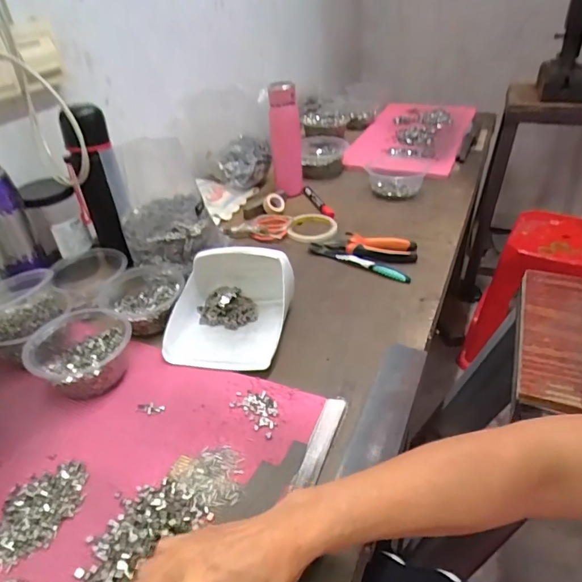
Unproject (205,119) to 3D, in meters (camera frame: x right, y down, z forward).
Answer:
(-0.193, -0.386, 1.019)

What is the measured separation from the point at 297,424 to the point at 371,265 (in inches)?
12.93

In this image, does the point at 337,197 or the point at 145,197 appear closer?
the point at 145,197

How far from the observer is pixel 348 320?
63.3cm

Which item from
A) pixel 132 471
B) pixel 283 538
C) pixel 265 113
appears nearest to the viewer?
pixel 283 538

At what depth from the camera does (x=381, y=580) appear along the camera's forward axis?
503mm

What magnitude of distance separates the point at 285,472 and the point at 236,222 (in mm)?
571

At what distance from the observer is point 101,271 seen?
76.4 cm

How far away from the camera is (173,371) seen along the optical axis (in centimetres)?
55.6

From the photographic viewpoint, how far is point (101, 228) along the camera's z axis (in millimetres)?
727

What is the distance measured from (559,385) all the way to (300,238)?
1.521 feet

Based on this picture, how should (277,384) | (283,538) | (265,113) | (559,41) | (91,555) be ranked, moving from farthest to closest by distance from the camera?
(559,41) > (265,113) > (277,384) > (91,555) > (283,538)

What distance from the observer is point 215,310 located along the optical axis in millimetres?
636

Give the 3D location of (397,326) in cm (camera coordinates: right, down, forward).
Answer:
(14.3, 4.8, 60.9)

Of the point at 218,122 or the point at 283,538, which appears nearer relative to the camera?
the point at 283,538

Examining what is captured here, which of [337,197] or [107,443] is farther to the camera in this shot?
[337,197]

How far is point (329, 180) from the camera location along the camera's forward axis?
41.23 inches

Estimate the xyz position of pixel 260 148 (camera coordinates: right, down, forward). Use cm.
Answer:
(-6.7, -30.7, 97.5)

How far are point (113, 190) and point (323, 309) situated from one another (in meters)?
0.37

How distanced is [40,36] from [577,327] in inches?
34.85

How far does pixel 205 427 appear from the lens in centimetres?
48.9

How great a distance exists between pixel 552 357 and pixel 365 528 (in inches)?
16.25

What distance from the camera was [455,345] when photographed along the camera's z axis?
4.974 ft
